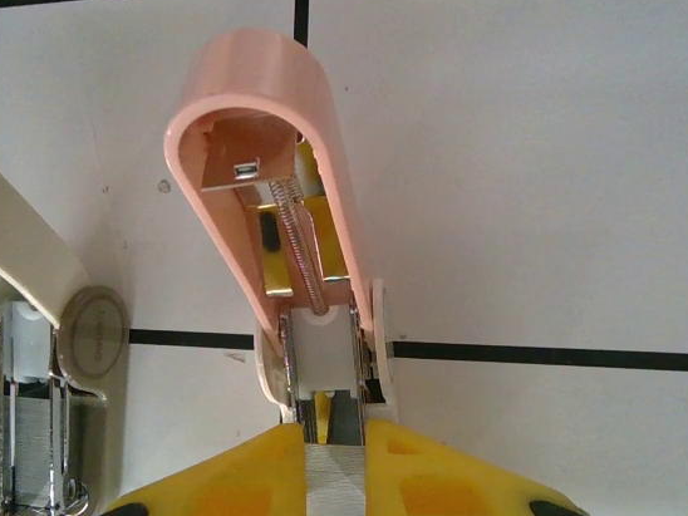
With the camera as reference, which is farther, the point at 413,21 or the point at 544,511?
the point at 413,21

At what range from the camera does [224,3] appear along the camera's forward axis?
138mm

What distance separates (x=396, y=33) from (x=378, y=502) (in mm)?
112

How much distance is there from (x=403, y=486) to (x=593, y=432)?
0.222 feet

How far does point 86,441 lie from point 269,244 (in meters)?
0.079

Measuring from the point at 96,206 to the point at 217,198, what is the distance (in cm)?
8.2

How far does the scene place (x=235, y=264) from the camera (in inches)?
3.26

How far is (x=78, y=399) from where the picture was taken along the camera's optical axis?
119 millimetres

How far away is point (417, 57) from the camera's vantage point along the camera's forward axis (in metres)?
0.128

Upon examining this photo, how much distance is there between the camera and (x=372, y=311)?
99mm

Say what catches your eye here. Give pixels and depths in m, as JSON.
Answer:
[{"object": "open pink plastic stapler", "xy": [299, 202], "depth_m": 0.078}, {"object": "open cream plastic stapler", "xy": [42, 378], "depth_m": 0.114}]

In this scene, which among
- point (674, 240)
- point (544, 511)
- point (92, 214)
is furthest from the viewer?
point (92, 214)

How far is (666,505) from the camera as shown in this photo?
4.35 inches

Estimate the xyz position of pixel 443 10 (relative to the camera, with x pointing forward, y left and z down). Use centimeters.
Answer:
(12.8, -2.5, -6.3)

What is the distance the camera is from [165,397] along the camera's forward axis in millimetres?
130

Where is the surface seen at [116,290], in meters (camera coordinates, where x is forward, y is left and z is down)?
(0.134, 0.063, 0.009)

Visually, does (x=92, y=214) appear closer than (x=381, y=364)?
No

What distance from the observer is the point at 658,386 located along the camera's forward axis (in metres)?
0.113
